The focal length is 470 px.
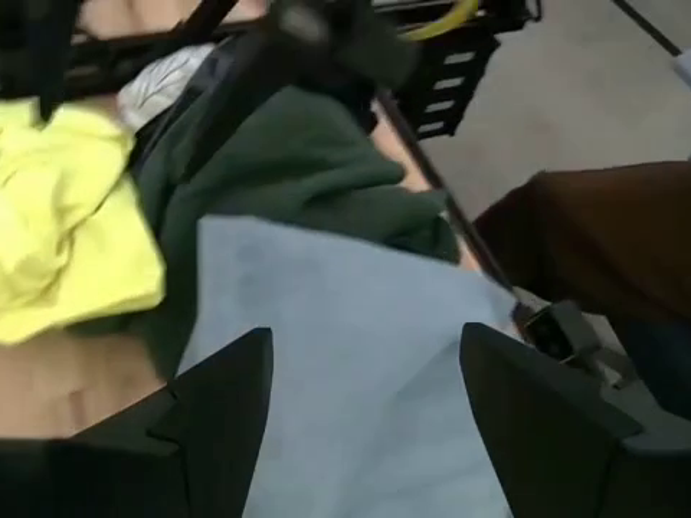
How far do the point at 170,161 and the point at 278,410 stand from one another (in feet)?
0.708

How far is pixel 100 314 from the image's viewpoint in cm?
30.3

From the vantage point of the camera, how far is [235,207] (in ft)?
1.116

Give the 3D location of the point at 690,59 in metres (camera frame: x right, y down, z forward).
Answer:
(0.519, -0.300, 0.712)

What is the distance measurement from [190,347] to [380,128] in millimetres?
349

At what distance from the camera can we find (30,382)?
13.61 inches

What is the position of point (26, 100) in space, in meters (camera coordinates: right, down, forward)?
(-0.321, -0.160, 0.458)

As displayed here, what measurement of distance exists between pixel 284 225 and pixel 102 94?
1.087 feet

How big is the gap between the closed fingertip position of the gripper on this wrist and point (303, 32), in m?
0.126

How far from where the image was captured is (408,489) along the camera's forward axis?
0.819 ft

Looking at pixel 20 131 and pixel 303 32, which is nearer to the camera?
pixel 303 32

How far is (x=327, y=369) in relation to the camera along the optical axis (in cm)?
25.8

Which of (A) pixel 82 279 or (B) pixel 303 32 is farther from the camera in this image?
(A) pixel 82 279

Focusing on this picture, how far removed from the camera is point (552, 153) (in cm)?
158.6

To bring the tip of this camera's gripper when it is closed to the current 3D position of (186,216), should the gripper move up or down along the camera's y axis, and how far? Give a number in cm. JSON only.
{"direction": "up", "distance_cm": 5.1}

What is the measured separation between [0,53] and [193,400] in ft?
1.714

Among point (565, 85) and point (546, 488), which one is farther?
point (565, 85)

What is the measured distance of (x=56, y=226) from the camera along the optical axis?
0.316 metres

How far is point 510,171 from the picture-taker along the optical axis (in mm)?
1512

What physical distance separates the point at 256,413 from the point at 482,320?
231 millimetres

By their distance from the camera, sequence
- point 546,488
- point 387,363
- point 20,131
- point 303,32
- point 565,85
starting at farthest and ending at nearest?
point 565,85 → point 20,131 → point 387,363 → point 303,32 → point 546,488

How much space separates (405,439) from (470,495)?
0.163 ft

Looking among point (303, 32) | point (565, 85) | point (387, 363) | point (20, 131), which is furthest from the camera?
point (565, 85)

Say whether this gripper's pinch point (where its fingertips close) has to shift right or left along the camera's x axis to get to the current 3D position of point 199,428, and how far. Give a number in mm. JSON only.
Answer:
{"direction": "left", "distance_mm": 26}

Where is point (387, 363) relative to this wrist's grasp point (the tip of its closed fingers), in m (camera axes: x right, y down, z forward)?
(0.017, 0.039, 0.154)

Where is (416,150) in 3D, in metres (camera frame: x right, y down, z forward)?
(0.080, -0.122, 0.526)

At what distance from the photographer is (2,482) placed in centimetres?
3.3
